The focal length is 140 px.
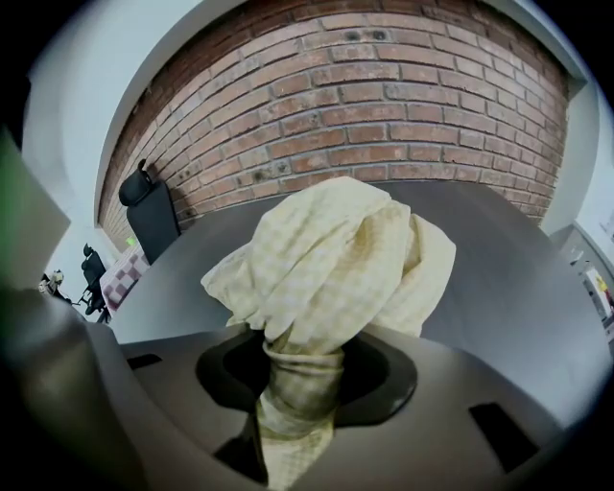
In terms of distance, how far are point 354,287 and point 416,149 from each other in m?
0.487

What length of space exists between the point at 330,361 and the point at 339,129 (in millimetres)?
475

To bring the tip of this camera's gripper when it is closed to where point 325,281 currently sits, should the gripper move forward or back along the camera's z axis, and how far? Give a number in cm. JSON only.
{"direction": "back", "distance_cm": 3.5}

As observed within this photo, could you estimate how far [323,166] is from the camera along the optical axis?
1.347 feet

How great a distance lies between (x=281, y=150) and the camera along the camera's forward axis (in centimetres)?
39.5

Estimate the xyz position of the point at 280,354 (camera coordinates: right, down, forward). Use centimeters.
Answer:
(-1.5, 5.7, 6.6)

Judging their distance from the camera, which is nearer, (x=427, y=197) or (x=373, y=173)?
(x=427, y=197)

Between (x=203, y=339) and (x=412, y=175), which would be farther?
(x=412, y=175)

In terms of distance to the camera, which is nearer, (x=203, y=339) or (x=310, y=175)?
(x=203, y=339)

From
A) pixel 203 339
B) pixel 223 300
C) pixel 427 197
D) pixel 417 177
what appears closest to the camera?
pixel 203 339

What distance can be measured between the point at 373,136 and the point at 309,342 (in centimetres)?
47.6

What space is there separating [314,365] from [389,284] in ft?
0.192

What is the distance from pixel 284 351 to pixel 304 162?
0.469m

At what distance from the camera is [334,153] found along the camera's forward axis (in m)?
0.380

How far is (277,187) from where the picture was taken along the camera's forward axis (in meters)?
0.481

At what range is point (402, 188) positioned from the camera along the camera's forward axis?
1.145 ft

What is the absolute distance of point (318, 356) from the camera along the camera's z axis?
65mm

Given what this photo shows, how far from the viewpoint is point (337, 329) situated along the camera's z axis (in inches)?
2.54

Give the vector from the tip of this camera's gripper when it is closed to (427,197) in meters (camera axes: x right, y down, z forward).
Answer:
(0.305, -0.179, 0.186)

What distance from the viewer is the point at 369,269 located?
0.070 meters

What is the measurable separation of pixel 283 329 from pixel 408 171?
1.682 ft

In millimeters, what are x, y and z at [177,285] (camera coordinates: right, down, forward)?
(-300, 88, 262)

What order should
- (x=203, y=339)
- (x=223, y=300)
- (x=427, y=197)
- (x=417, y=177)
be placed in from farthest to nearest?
(x=417, y=177), (x=427, y=197), (x=223, y=300), (x=203, y=339)

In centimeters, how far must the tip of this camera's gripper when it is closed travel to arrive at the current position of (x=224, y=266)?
15.3

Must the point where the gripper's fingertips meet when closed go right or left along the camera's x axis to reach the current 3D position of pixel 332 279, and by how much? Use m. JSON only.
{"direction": "right", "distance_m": 0.019}

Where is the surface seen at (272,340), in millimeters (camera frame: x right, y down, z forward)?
(-19, 50, 69)

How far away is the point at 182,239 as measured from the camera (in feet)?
1.505
